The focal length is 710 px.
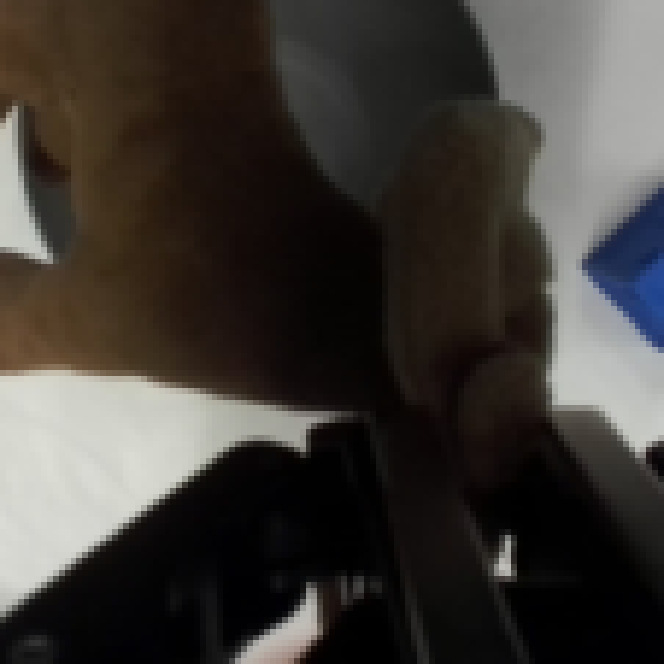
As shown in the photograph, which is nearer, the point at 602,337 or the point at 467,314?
the point at 467,314

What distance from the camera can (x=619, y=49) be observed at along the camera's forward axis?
31.6 cm

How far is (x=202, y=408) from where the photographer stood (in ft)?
1.11

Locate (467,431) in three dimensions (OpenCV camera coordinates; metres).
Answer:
(0.021, 0.015, 0.112)

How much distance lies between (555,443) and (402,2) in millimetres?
210

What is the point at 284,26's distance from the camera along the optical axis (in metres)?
0.29

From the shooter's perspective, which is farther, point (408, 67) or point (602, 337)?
point (602, 337)

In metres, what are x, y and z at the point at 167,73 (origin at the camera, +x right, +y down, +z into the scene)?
(-0.030, -0.047, 0.124)

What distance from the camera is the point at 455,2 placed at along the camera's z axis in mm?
250

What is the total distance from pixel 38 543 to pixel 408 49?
28.6 centimetres

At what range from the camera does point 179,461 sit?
0.34m

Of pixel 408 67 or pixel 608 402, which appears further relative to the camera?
pixel 608 402

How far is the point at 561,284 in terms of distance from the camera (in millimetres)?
337

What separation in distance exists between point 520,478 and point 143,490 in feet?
0.87

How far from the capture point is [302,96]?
306 mm

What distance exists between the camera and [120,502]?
1.130 ft

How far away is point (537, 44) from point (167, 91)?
0.781 feet

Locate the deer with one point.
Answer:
[167, 208]
